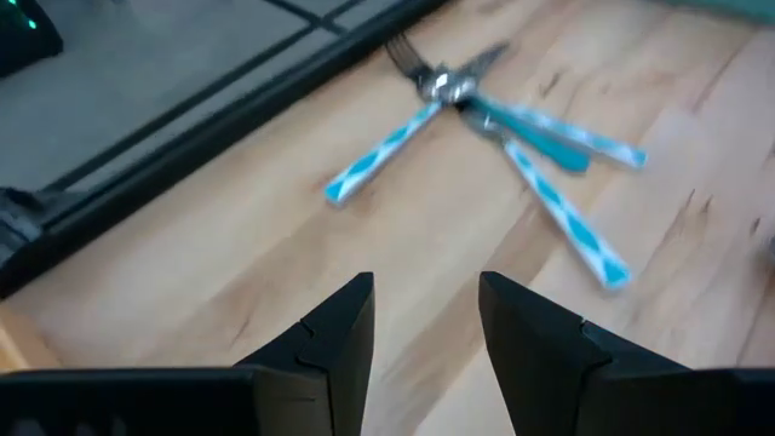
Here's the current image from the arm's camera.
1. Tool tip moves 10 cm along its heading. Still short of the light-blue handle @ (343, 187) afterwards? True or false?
true
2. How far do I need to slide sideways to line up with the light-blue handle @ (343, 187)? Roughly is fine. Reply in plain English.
4 cm to the left or so.
